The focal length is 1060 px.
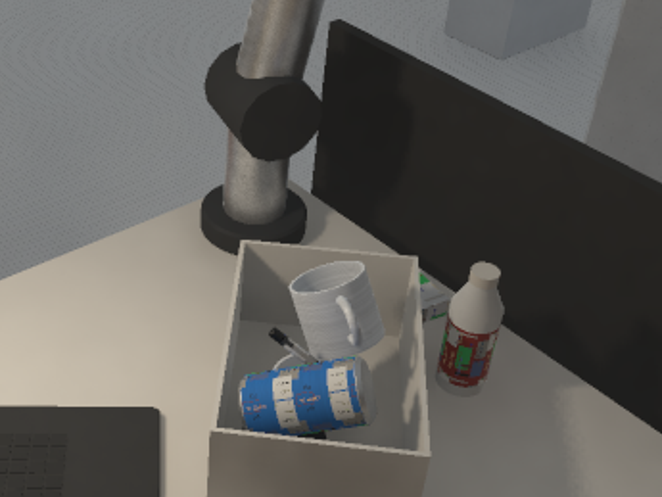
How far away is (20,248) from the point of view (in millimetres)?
2585

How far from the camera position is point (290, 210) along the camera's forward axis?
142.1 cm

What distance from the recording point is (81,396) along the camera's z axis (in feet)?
3.782

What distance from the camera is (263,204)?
1.370 metres

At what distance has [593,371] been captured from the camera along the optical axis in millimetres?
1379

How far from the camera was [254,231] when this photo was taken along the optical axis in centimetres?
137.5

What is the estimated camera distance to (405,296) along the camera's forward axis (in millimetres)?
1251

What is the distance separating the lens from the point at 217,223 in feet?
4.528
